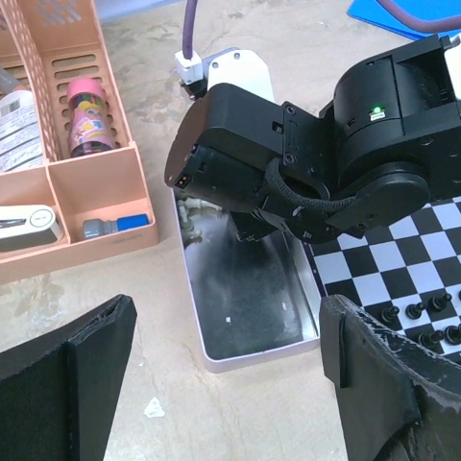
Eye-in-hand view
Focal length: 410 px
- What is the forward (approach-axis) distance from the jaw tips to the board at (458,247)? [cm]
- 21.8 cm
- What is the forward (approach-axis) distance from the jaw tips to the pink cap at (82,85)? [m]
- 0.375 m
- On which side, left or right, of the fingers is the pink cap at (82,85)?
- Left
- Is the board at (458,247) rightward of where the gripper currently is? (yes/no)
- Yes
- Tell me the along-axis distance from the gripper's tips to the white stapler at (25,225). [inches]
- 7.2 in
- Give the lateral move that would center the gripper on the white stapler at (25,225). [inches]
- Left by 8.1 in
